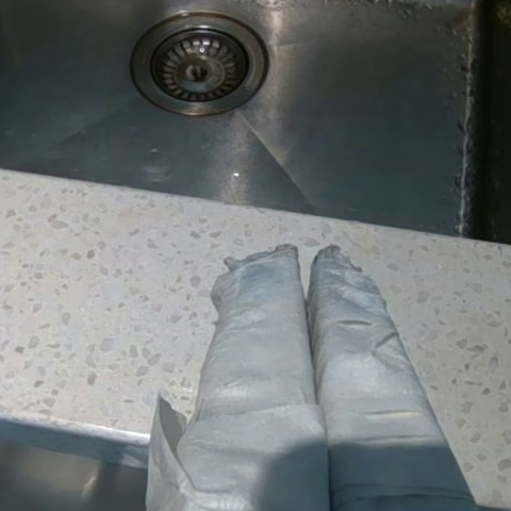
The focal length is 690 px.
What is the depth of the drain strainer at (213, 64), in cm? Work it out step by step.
Physical span ~ 11.7 cm
Edge pixels: (131, 64), (265, 64)
Span in the image = 265 - 131 = 134 px
Depth = focal length * physical span / span in the image = 690 * 11.7 / 134 = 60.2 cm
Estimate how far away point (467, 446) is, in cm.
23.1
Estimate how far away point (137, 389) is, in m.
0.241
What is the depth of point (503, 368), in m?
0.242
